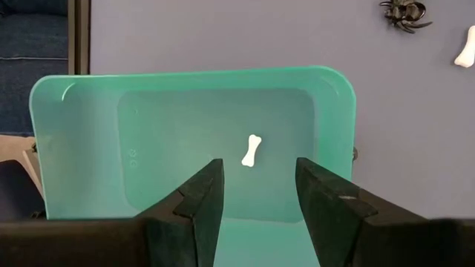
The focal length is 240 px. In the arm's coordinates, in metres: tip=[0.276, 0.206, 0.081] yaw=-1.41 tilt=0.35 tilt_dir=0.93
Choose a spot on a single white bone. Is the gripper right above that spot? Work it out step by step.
Single white bone: pixel (252, 150)
Where the gripper would land: (275, 146)
Offset right in the picture ≈ -0.018 m
Offset up in the picture ≈ -0.004 m
Picture right, in the arm's axes = (cos(yaw), sin(yaw)) = (cos(-1.41), sin(-1.41)) = (0.160, -0.987)
Picture up, in the arm's axes = (-sin(yaw), cos(yaw)) = (0.987, 0.160)
Move = offset right · picture right + offset up · picture up = -0.018 · (0.160, -0.987) + (-0.004) · (0.987, 0.160) = (-0.007, 0.017) m
Target = tip + move = (0.276, 0.206) + (-0.007, 0.017) = (0.269, 0.223) m
Distance to move = √((-0.007)² + 0.017²) = 0.018 m
Lined up (within 0.02 m)? 0.018 < 0.02, so yes
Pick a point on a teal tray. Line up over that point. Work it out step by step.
Teal tray: pixel (82, 127)
Where the gripper would land: (275, 146)
Offset right in the picture ≈ -0.150 m
Offset up in the picture ≈ 0.013 m
Picture right, in the arm's axes = (cos(yaw), sin(yaw)) = (cos(-1.41), sin(-1.41)) = (0.160, -0.987)
Picture up, in the arm's axes = (-sin(yaw), cos(yaw)) = (0.987, 0.160)
Move = offset right · picture right + offset up · picture up = -0.150 · (0.160, -0.987) + 0.013 · (0.987, 0.160) = (-0.011, 0.150) m
Target = tip + move = (0.276, 0.206) + (-0.011, 0.150) = (0.265, 0.356) m
Distance to move = √((-0.011)² + 0.150²) = 0.150 m
Already lined up (within 0.02 m)? 0.150 ≥ 0.02, so no
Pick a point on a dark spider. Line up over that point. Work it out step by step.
Dark spider: pixel (404, 12)
Where the gripper would land: (275, 146)
Offset right in the picture ≈ 0.082 m
Offset up in the picture ≈ 0.092 m
Picture right, in the arm's axes = (cos(yaw), sin(yaw)) = (cos(-1.41), sin(-1.41)) = (0.160, -0.987)
Picture up, in the arm's axes = (-sin(yaw), cos(yaw)) = (0.987, 0.160)
Move = offset right · picture right + offset up · picture up = 0.082 · (0.160, -0.987) + 0.092 · (0.987, 0.160) = (0.104, -0.066) m
Target = tip + move = (0.276, 0.206) + (0.104, -0.066) = (0.380, 0.140) m
Distance to move = √(0.104² + (-0.066)²) = 0.123 m
Already lined up (within 0.02 m)? 0.123 ≥ 0.02, so no
